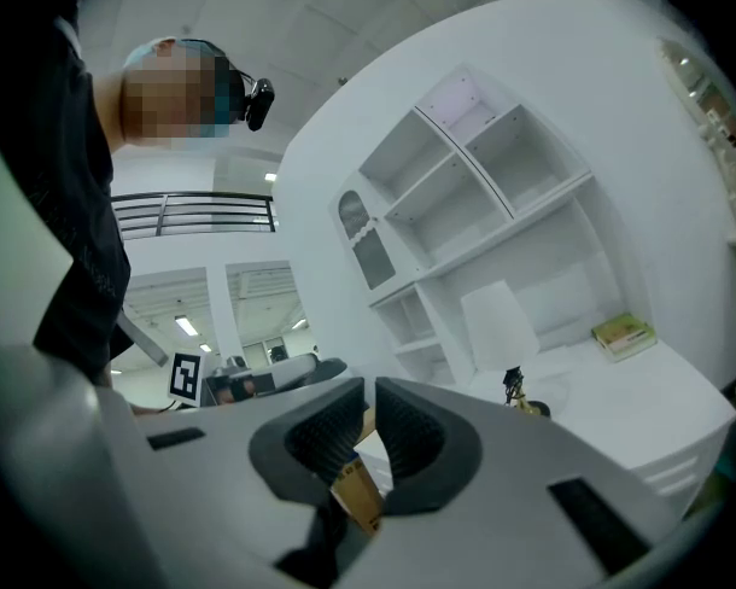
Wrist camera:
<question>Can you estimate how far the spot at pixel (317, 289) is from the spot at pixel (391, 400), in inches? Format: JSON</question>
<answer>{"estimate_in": 68.3}</answer>
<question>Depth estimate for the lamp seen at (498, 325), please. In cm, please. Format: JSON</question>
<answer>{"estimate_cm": 32.5}</answer>
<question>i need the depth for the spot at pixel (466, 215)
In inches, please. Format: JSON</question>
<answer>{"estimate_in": 28.3}</answer>
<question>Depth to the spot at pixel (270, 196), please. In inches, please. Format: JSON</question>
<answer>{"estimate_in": 103.0}</answer>
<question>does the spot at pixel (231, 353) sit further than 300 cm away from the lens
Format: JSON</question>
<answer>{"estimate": false}</answer>
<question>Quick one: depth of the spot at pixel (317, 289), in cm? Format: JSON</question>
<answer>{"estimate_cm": 174.7}</answer>
